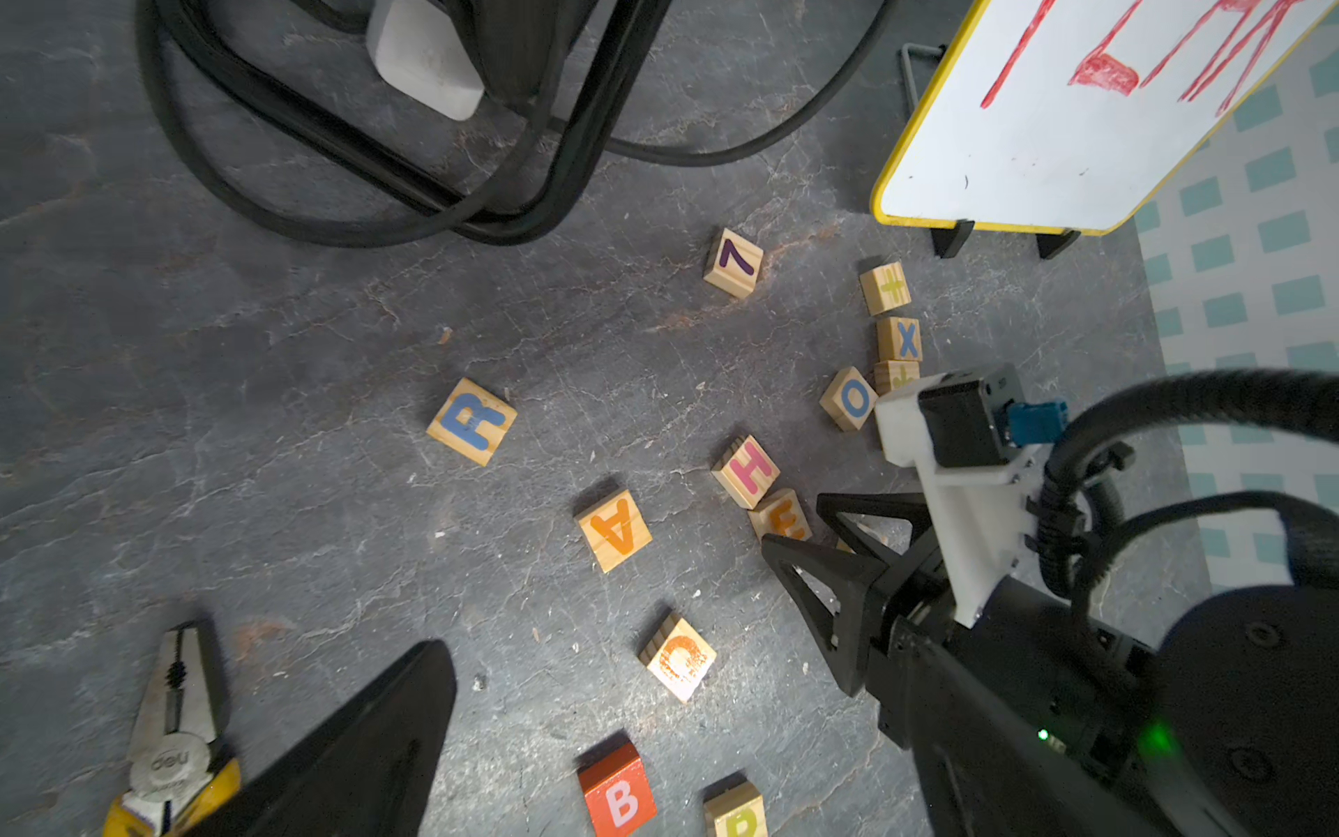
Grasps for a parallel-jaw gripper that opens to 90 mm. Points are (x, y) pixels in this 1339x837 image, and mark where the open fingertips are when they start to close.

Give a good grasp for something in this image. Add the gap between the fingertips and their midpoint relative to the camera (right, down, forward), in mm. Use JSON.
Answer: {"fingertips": [[842, 255], [917, 308]], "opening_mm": 79, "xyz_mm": [155, -87, 351]}

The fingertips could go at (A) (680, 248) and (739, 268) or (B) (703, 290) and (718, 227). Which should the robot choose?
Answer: B

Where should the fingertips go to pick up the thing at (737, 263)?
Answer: [[693, 248], [762, 287]]

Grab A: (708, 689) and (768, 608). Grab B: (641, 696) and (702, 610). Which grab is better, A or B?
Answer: B

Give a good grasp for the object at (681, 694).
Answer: [[642, 619], [705, 684]]

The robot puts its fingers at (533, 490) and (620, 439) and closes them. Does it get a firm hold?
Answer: No

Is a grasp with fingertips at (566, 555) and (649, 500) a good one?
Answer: Yes

